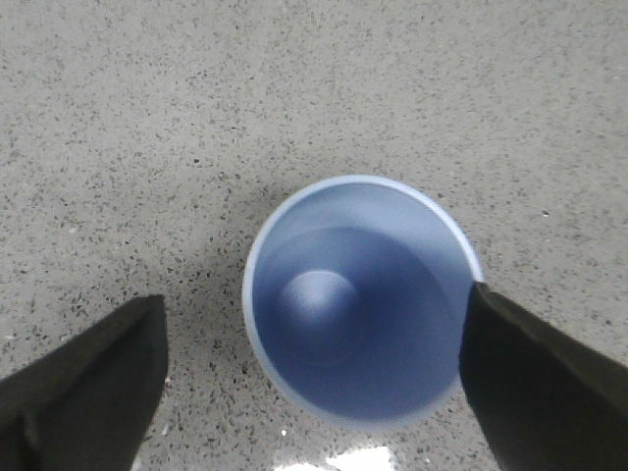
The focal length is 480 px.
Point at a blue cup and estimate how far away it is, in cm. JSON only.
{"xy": [360, 274], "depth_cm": 24.4}
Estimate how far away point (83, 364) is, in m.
0.075
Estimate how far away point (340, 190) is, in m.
0.169
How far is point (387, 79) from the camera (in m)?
0.300
